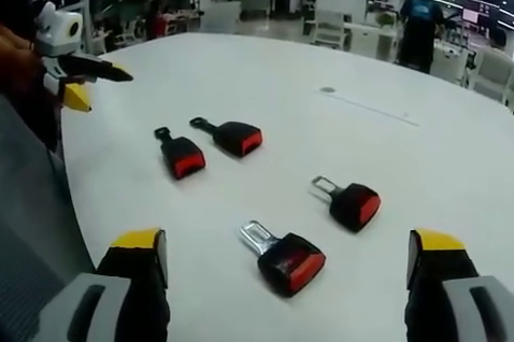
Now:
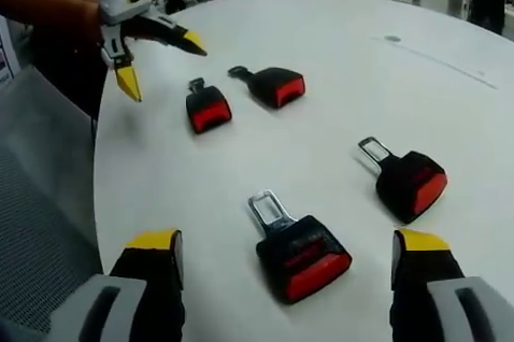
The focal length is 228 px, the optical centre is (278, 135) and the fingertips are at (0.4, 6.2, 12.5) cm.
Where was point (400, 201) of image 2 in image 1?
[349, 218]
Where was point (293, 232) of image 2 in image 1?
[282, 245]
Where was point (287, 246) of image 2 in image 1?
[281, 254]
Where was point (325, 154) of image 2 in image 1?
[287, 191]
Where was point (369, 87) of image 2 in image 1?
[312, 136]
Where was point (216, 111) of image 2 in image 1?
[192, 160]
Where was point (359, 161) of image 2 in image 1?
[314, 195]
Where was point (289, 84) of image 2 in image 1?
[251, 137]
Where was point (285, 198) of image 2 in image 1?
[267, 224]
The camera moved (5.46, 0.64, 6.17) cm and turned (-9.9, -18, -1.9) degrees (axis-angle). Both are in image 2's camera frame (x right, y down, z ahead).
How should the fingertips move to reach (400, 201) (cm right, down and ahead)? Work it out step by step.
In image 1: (349, 218)
Lens distortion: too large to triangulate
Estimated depth ≈ 15.2 cm
Right of the camera ≈ 9.4 cm
Down from the camera ≈ 5.1 cm
From the fingertips = (right, down, depth) − fingertips = (9.4, 5.1, 15.2) − (0.4, 6.2, 12.5) = (9.0, -1.1, 2.7) cm
Would the fingertips close on that exact spot? no
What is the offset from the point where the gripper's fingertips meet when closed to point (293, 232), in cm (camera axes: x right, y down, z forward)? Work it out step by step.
In image 1: (282, 245)
Lens distortion: small
Without the rotation = (282, 245) rotated by (9.9, 18, 1.9) degrees = (351, 205)
Parallax in x = 351 − 293 = 58 px
Pixels from centre = 351 − 278 = 73 px
Depth = (focal length × move right − pixels from centre × move ahead) ÷ parallax = (228 × 5.46 − 73 × 6.17) ÷ 58 = (1244.88 − 450.41) ÷ 58 = 794.47 ÷ 58 = 13.7 cm
Right of the camera ≈ 0.9 cm
Down from the camera ≈ 6.2 cm
From the fingertips = (right, down, depth) − fingertips = (0.9, 6.2, 13.7) − (0.4, 6.2, 12.5) = (0.5, 0.0, 1.2) cm
Would the fingertips close on that exact spot? maybe
